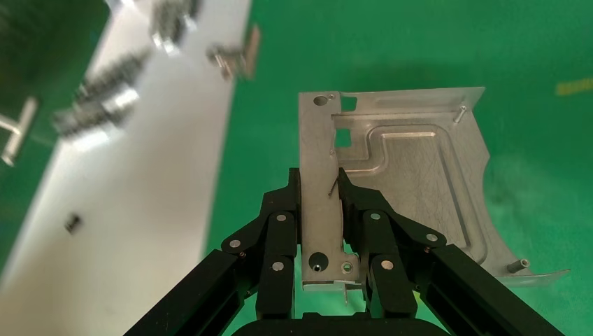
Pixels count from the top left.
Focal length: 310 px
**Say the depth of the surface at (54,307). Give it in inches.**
15.4 inches

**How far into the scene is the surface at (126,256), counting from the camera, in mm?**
387 millimeters

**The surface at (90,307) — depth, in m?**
0.373 meters

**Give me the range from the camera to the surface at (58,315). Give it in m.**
0.384 meters

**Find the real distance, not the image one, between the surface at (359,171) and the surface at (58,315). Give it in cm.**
43.6 centimeters

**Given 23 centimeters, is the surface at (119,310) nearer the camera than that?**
No

